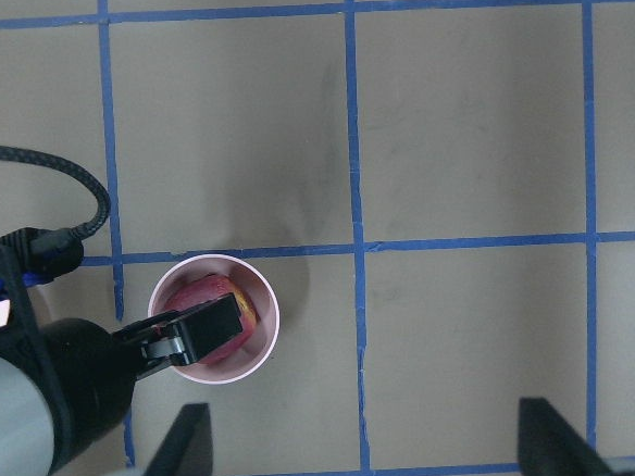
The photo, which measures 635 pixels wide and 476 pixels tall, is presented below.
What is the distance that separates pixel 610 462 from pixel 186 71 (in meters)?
0.591

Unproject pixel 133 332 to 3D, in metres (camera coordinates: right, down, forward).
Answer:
(-0.117, 0.059, 0.321)

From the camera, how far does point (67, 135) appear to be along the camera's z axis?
49.9 cm

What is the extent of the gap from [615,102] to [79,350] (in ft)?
1.703

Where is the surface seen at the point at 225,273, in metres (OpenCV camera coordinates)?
(-0.088, 0.034, 0.488)

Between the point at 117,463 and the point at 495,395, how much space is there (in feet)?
1.293

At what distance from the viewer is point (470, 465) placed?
524 millimetres

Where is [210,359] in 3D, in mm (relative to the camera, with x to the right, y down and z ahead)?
(-100, 114, 476)

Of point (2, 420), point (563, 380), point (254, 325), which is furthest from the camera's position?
point (563, 380)

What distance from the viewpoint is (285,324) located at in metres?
0.514

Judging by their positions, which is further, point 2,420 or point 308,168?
point 308,168

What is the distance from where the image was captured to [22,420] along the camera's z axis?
0.227 meters

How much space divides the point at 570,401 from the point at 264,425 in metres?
0.316

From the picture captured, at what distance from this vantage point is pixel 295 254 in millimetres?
509

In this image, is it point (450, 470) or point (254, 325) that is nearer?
point (254, 325)

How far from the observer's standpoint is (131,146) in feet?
1.642

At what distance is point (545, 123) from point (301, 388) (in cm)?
36.3

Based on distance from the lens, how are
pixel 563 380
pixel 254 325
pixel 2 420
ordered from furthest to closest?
1. pixel 563 380
2. pixel 254 325
3. pixel 2 420

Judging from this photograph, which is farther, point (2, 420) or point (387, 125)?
point (387, 125)

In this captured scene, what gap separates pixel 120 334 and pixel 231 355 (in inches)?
7.42

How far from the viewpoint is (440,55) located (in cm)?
49.4

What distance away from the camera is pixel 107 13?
1.611 feet

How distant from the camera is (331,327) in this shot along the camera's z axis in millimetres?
514
